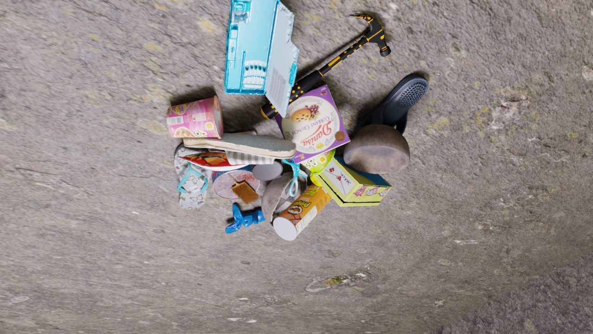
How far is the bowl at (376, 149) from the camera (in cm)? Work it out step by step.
Edges: (343, 151), (409, 151)
True size across the view ≈ 16.5 cm
Apparent size = 409 − 343 = 66 px
Focal length ≈ 430 px
Distance = focal length × true size / apparent size = 430 × 16.5 / 66 = 107.5 cm
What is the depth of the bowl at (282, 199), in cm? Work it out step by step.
Edges: (307, 178), (265, 220)
True size across the view ≈ 16.8 cm
Apparent size = √((307 − 265)² + (220 − 178)²) = 59 px
Distance = focal length × true size / apparent size = 430 × 16.8 / 59 = 122.4 cm
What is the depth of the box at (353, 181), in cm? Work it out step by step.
Edges: (330, 162), (378, 204)
True size across the view ≈ 17.7 cm
Apparent size = √((378 − 330)² + (204 − 162)²) = 64 px
Distance = focal length × true size / apparent size = 430 × 17.7 / 64 = 118.9 cm
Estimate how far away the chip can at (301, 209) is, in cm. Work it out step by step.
Edges: (322, 188), (279, 236)
True size across the view ≈ 18.2 cm
Apparent size = √((322 − 279)² + (236 − 188)²) = 64 px
Distance = focal length × true size / apparent size = 430 × 18.2 / 64 = 122.3 cm
